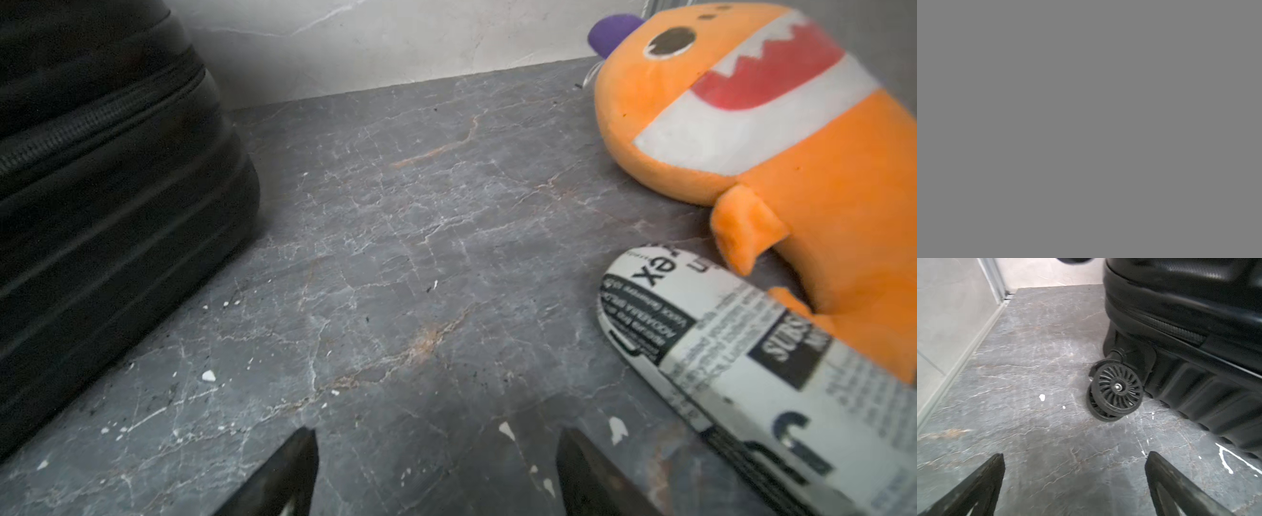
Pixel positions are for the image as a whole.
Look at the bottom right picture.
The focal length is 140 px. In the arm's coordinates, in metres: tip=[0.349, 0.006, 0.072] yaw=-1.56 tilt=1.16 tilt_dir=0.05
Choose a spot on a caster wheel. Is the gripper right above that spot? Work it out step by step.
Caster wheel: at (1116, 389)
Spot straight below the gripper: (1079, 479)
Offset right in the picture ≈ 0.041 m
Offset up in the picture ≈ 0.062 m
Picture right, in the arm's axes = (cos(yaw), sin(yaw)) = (cos(-1.56), sin(-1.56)) = (0.011, -1.000)
Picture up, in the arm's axes = (-sin(yaw), cos(yaw)) = (1.000, 0.011)
Move = offset right × picture right + offset up × picture up = 0.041 × (0.011, -1.000) + 0.062 × (1.000, 0.011) = (0.062, -0.040) m
Target = tip + move = (0.349, 0.006) + (0.062, -0.040) = (0.411, -0.034) m
Distance to move = √(0.062² + (-0.040)²) = 0.074 m
Lined up (within 0.02 m)? 0.074 ≥ 0.02, so no
